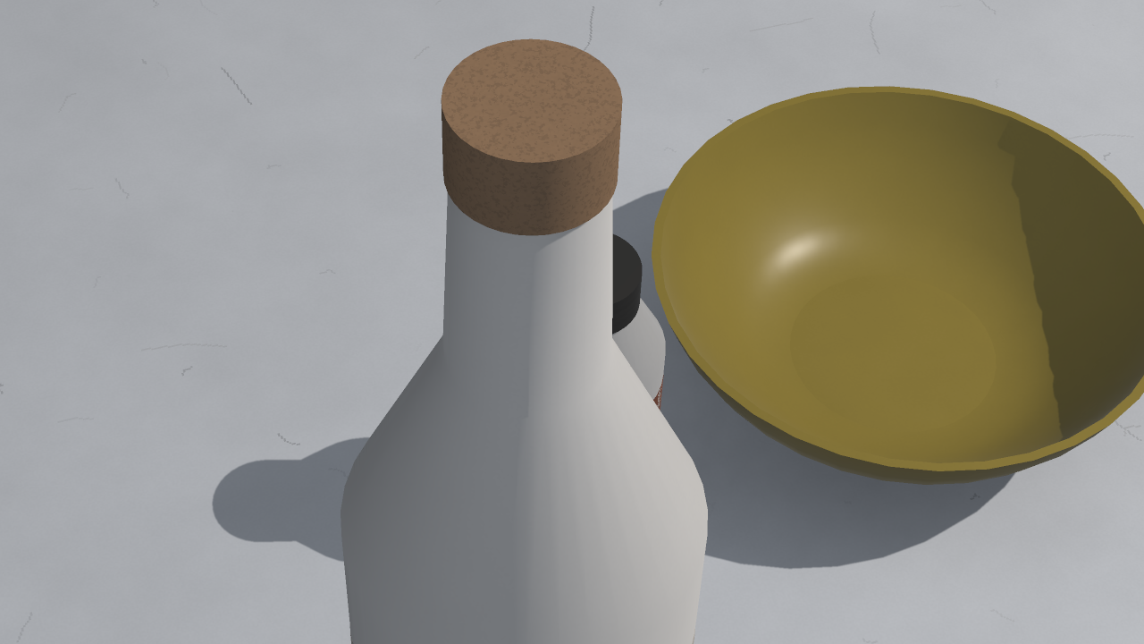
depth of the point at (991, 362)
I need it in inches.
27.6 inches.
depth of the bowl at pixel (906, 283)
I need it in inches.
28.5 inches.
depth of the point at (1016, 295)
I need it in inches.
28.2 inches.
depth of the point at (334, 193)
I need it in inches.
29.6 inches.
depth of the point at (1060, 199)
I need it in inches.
28.1 inches.
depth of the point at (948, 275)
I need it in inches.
28.6 inches.
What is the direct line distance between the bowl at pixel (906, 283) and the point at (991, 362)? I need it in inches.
Roughly 1.7 inches in a straight line.
